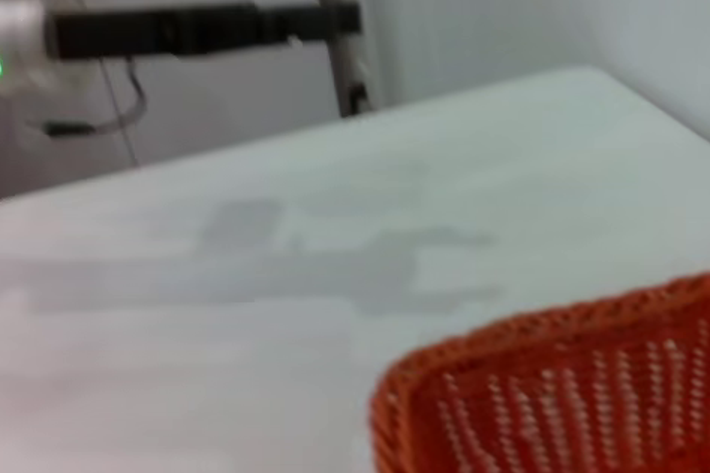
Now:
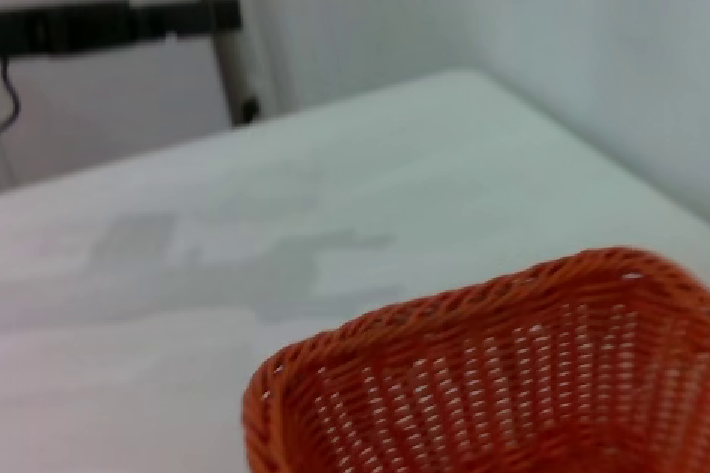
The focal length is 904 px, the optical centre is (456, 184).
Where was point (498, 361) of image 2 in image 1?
[628, 377]
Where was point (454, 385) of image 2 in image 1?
[582, 399]
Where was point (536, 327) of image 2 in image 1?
[671, 343]
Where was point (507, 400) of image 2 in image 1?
[636, 417]
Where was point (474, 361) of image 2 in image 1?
[604, 375]
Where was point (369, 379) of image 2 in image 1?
[495, 388]
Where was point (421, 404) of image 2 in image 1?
[547, 416]
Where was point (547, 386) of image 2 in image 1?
[678, 406]
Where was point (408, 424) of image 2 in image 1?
[532, 435]
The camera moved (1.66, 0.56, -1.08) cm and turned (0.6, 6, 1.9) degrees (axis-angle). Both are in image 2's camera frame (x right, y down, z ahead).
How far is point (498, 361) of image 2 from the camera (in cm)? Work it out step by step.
Match in image 1: (628, 377)
Lens distortion: small
With the camera's turn undone = (628, 377) rotated by (-0.6, -6, -1.9) degrees = (538, 380)
Shift in x = 538 - 498 = 40 px
Pixels from centre = 538 - 456 = 82 px
Depth = (focal length · move right - pixels from centre · move ahead) / shift = (904 · 1.66 - 82 · (-1.08)) / 40 = (1500.64 - (-88.56)) / 40 = 1589.2 / 40 = 39.7 cm
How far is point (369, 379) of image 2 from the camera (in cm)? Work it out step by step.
Match in image 1: (495, 388)
Lens distortion: small
With the camera's turn undone = (495, 388) rotated by (-0.6, -6, -1.9) degrees = (407, 398)
Shift in x = 407 - 369 = 38 px
Pixels from centre = 407 - 456 = -49 px
Depth = (focal length · move right - pixels from centre · move ahead) / shift = (904 · 1.66 - (-49) · (-1.08)) / 38 = (1500.64 - 52.92) / 38 = 1447.72 / 38 = 38.1 cm
